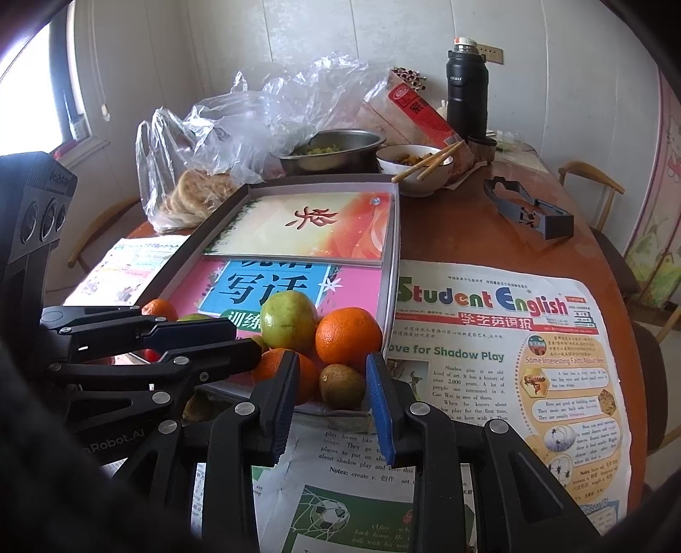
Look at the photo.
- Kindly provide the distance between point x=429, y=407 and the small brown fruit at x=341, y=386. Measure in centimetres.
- approximately 6.0 centimeters
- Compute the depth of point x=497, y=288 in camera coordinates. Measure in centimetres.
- approximately 21.1 centimeters
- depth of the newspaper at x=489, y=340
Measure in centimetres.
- approximately 17.6 centimeters
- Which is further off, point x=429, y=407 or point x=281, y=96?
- point x=281, y=96
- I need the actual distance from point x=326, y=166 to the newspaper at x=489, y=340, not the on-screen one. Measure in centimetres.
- approximately 29.9 centimeters
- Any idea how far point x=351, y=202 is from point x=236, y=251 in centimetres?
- approximately 14.8 centimeters
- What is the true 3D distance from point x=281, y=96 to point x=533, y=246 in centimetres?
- approximately 42.7 centimeters
